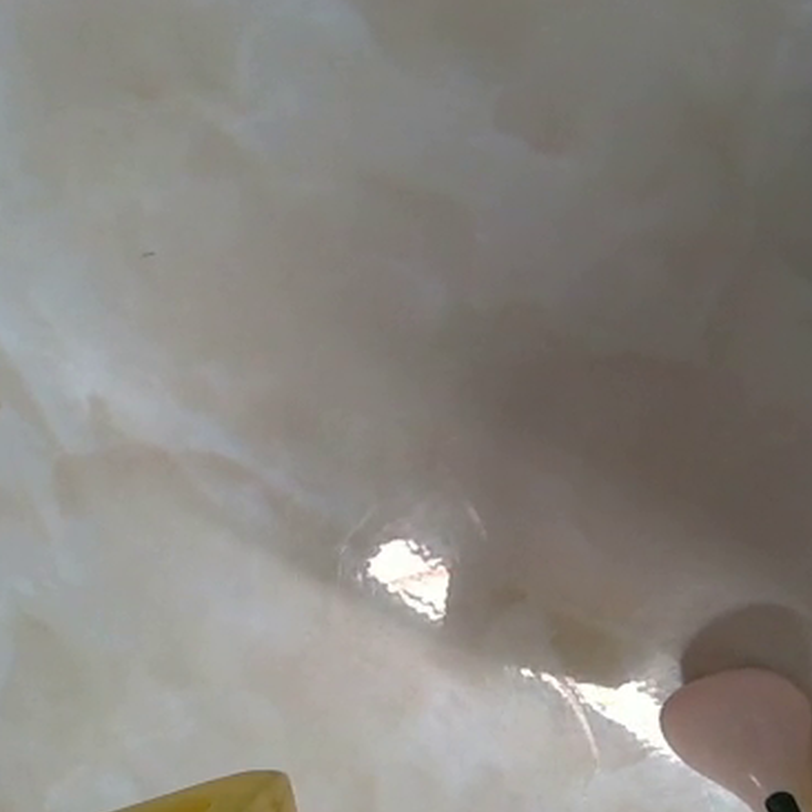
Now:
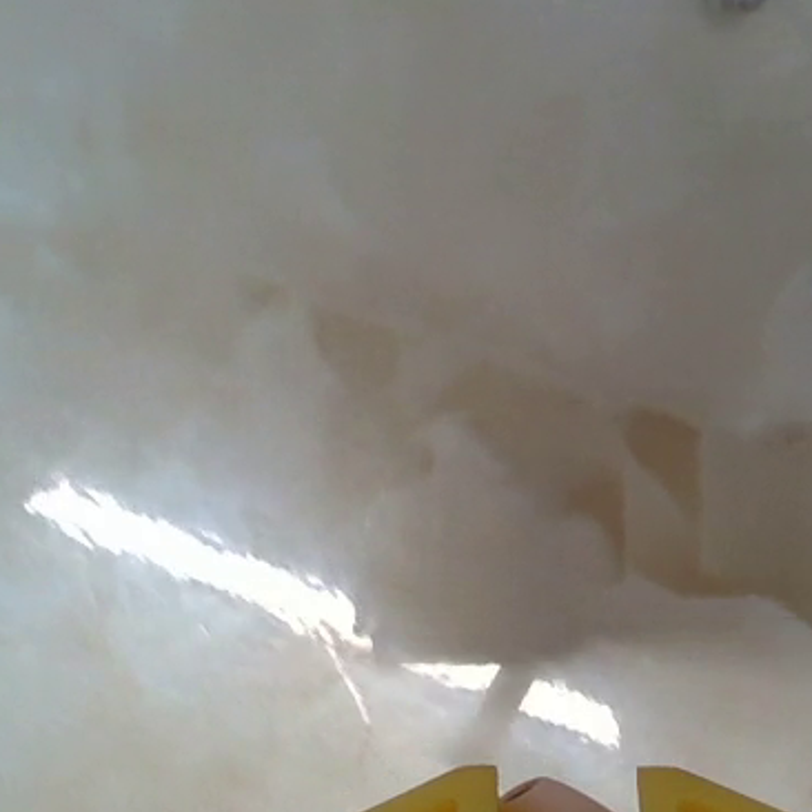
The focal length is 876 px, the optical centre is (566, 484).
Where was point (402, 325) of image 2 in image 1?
[625, 635]
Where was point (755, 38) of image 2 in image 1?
out of view
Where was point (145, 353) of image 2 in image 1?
[412, 632]
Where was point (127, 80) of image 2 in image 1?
[414, 427]
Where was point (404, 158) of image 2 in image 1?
[635, 499]
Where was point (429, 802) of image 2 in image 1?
on the gripper
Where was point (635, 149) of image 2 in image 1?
out of view
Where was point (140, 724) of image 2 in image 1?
out of view
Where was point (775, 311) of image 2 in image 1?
out of view
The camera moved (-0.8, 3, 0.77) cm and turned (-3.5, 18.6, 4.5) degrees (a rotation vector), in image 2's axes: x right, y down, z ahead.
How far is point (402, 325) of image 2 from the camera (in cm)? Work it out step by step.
In image 1: (625, 635)
Lens distortion: small
Corrected for the turn = (625, 635) rotated by (3.5, -18.6, -4.5) degrees = (346, 590)
Parallax in y = 590 - 325 = 265 px
Pixels from centre = 590 - 484 = 106 px
Depth = (focal length * move down - pixels from centre * move ahead) / parallax = (876 * 3 - 106 * 0.77) / 265 = (2628 - 81.62) / 265 = 2546.38 / 265 = 9.6 cm
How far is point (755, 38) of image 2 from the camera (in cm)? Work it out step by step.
In image 1: out of view, so can't triangulate
Estimated depth ~ 8.8 cm
